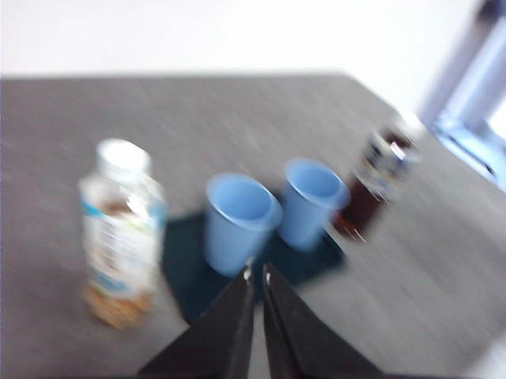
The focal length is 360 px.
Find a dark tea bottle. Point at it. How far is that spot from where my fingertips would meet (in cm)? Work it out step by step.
Where the fingertips would meet: pixel (261, 276), depth ≈ 12.3 cm
Dark tea bottle: pixel (389, 155), depth ≈ 49.1 cm
Ahead = object depth − fingertip depth = 49.1 − 12.3 = 36.8 cm
Right of the fingertips ≈ 17.7 cm
Down from the fingertips ≈ -7.6 cm
Straight-line distance = √(ahead² + right² + down²) = √(36.8² + 17.7² + (-7.6)²) = 41.5 cm
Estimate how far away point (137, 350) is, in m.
0.383
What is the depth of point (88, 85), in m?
0.716
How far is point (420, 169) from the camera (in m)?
0.825
